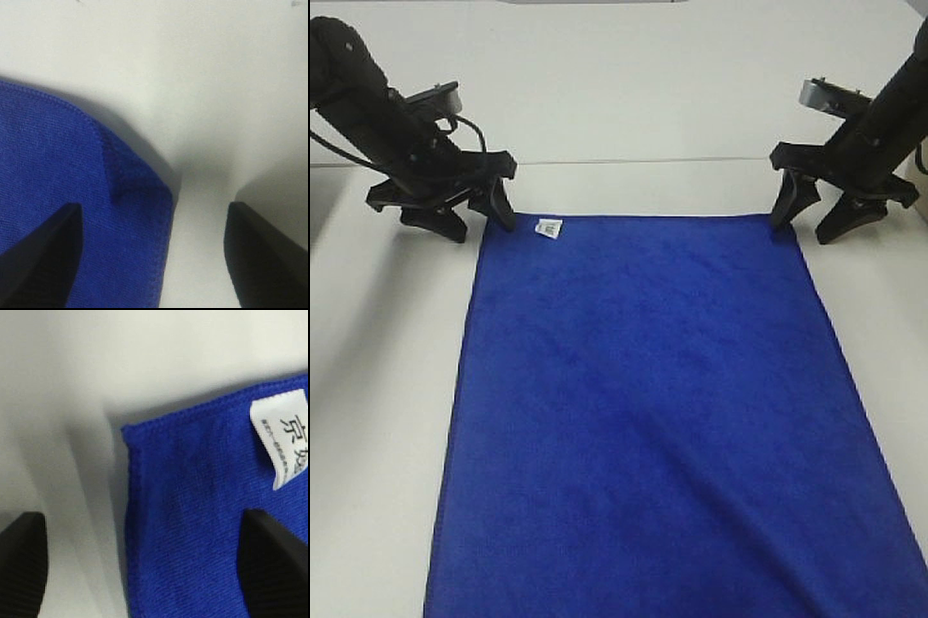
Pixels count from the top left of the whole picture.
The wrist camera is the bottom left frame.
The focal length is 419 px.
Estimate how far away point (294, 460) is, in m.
0.150
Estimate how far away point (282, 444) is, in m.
0.149
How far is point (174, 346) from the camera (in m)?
0.143
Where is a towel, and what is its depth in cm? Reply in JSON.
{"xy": [210, 528], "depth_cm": 14.8}
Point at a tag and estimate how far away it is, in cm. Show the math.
Pixel: (284, 438)
Endpoints: (274, 395), (300, 473)
Apparent span = sqrt((300 - 274)^2 + (473 - 395)^2) = 82 px
Physical span ≈ 3.0 cm
Distance from the camera = focal length * physical span / apparent span = 419 * 3.0 / 82 = 15.3 cm
